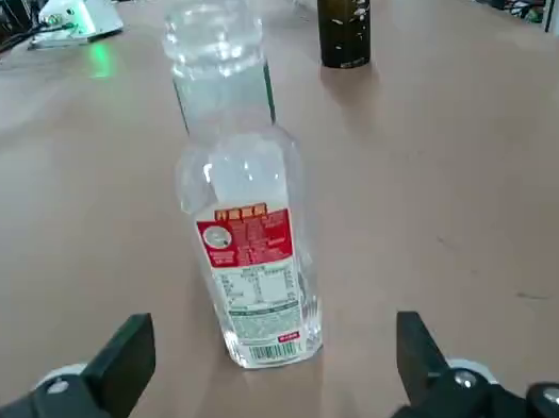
Distance of the red-and-white label at (249, 253) from the gripper fingertips? Answer: 4.4 centimeters
